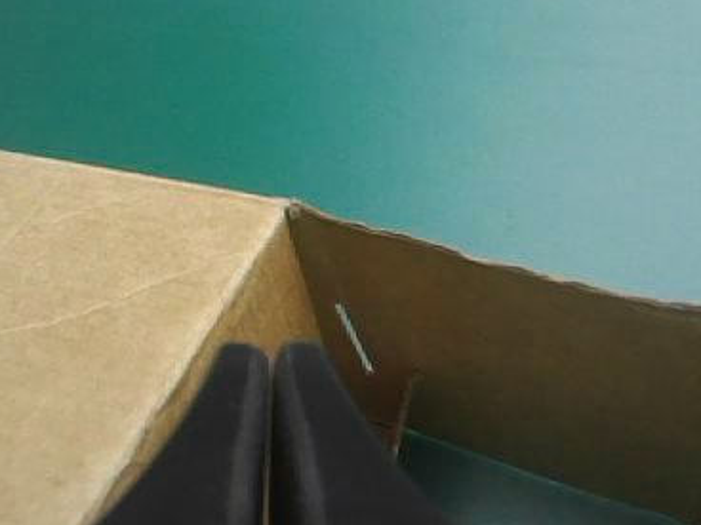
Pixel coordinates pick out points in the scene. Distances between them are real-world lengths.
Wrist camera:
**Measure the straight-line distance from the spot at pixel 98,493 to the spot at pixel 450,48. Roughly is fine.**
34 cm

**So which is further, the spot at pixel 98,493 or the spot at pixel 450,48?**
the spot at pixel 450,48

**Need to know if the spot at pixel 625,206 is further from the camera than the spot at pixel 39,470. (yes/no)**
yes

**Find the depth of the spot at pixel 143,187. Roughly is fine.**
23 cm

**Depth reading at the spot at pixel 479,238? Roughly is fine.**
42 cm

